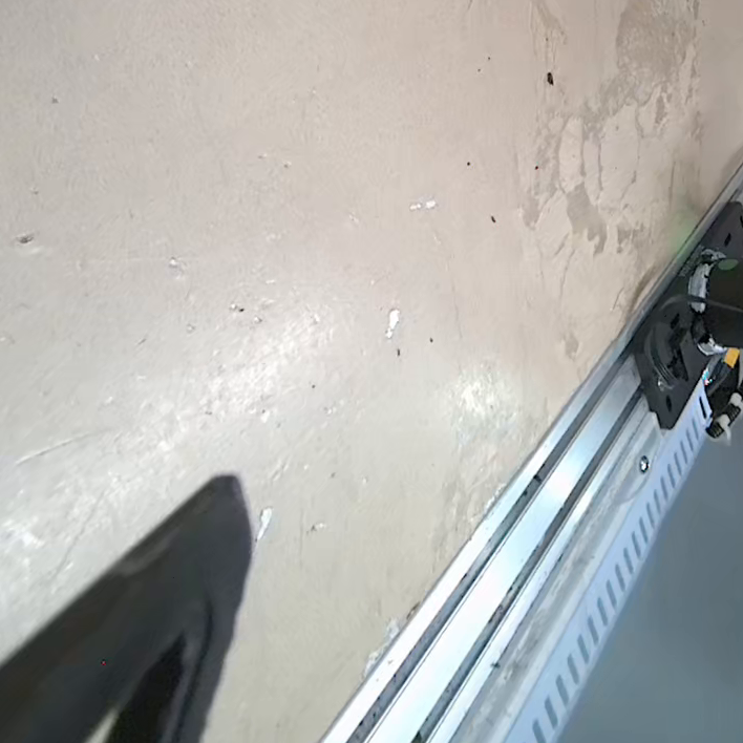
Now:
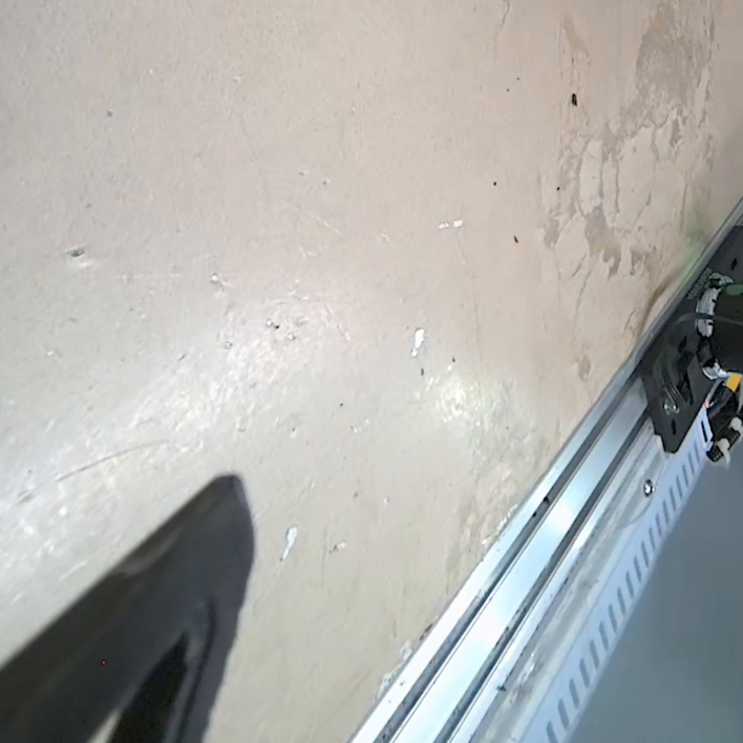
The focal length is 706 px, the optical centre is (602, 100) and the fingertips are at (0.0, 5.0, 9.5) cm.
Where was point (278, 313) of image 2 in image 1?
[242, 296]
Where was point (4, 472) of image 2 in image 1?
out of view
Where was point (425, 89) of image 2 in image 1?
[390, 71]
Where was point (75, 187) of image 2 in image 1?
[21, 174]
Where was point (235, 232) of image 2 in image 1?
[193, 216]
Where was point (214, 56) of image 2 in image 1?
[163, 41]
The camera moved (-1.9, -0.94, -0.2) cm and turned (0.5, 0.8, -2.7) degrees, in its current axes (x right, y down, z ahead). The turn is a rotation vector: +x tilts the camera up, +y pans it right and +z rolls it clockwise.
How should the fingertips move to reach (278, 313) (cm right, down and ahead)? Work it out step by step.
In image 1: (242, 296)
Lens distortion: small
With the camera's turn undone = (242, 296) rotated by (-0.5, -0.8, 2.7) degrees = (220, 287)
Shift in x = 220 - 278 = -58 px
Pixels from centre = 220 - 602 = -382 px
Depth = (focal length * move right - pixels from centre * move ahead) / shift = (706 * (-1.9) - (-382) * (-0.2)) / (-58) = (-1341.4 - 76.4) / (-58) = -1417.8 / (-58) = 24.4 cm
Right of the camera ≈ -11.2 cm
Down from the camera ≈ 6.9 cm
From the fingertips = (right, down, depth) - fingertips = (-11.2, 6.9, 24.4) - (0.0, 5.0, 9.5) = (-11.2, 1.9, 14.9) cm
Would the fingertips close on that exact spot? no
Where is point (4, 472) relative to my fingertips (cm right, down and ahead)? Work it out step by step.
In image 1: out of view, so can't triangulate
Estimated depth ≈ 18.0 cm
Right of the camera ≈ -15.3 cm
Down from the camera ≈ 8.9 cm
From the fingertips = (right, down, depth) - fingertips = (-15.3, 8.9, 18.0) - (0.0, 5.0, 9.5) = (-15.3, 3.9, 8.5) cm
Would the fingertips close on that exact spot? no
